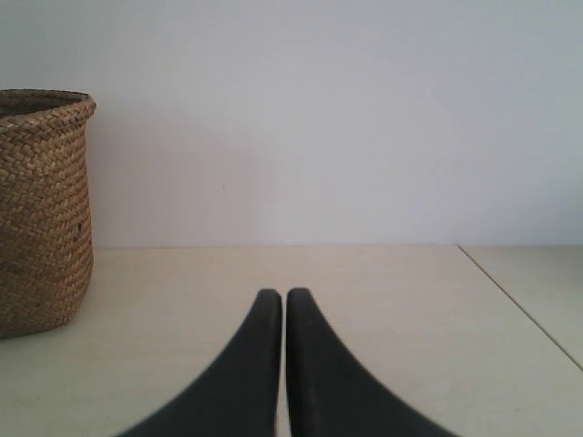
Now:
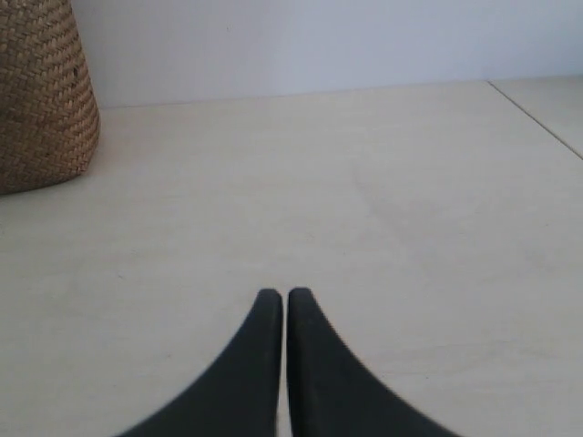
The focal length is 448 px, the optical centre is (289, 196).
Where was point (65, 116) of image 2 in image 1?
[62, 269]
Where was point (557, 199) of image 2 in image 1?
[527, 377]
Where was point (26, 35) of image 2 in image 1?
[42, 198]
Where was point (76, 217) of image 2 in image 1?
[56, 371]
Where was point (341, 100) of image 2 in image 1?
[323, 254]
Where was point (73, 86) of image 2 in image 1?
[75, 239]
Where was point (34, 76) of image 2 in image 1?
[41, 232]
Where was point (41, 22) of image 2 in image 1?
[58, 186]
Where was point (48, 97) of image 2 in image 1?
[50, 251]
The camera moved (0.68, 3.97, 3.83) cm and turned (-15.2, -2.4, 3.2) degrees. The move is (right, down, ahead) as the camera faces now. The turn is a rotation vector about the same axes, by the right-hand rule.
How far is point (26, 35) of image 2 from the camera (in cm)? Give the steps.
Same point in image 1: (42, 198)
Lens distortion: small
With the camera's turn undone = (42, 198) rotated by (15.2, 2.4, -3.2) degrees = (56, 91)
Shift in y = 91 - 35 = 56 px
Pixels from centre = 91 - 196 = -105 px
Depth = (focal length · move down - pixels from centre · move ahead) / shift = (448 · 3.97 - (-105) · 3.83) / 56 = (1778.56 - (-402.15)) / 56 = 2180.71 / 56 = 38.9 cm
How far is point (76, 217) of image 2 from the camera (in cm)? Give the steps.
Same point in image 1: (56, 371)
Lens distortion: small
With the camera's turn undone = (56, 371) rotated by (15.2, 2.4, -3.2) degrees = (100, 253)
Shift in y = 253 - 217 = 36 px
Pixels from centre = 253 - 196 = 57 px
Depth = (focal length · move down - pixels from centre · move ahead) / shift = (448 · 3.97 - 57 · 3.83) / 36 = (1778.56 - 218.31) / 36 = 1560.25 / 36 = 43.3 cm
